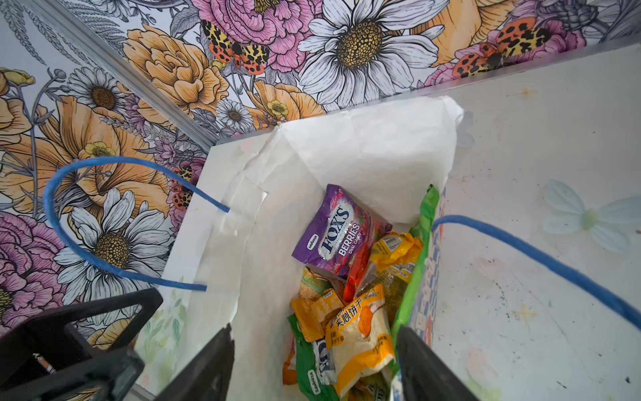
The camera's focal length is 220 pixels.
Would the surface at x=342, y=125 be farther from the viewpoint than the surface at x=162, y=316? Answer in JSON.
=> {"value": false}
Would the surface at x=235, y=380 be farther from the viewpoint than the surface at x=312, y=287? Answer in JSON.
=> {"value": false}
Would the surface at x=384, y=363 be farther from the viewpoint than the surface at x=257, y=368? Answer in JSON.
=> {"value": false}
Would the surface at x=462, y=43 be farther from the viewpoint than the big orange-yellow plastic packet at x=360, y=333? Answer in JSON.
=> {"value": true}
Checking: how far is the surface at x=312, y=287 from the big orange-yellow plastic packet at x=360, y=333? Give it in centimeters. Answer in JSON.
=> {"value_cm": 12.0}
